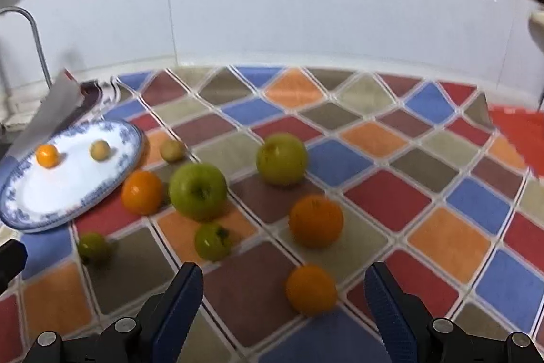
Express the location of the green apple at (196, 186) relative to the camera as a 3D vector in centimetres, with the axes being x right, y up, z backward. [-6.9, 0.0, -22.4]
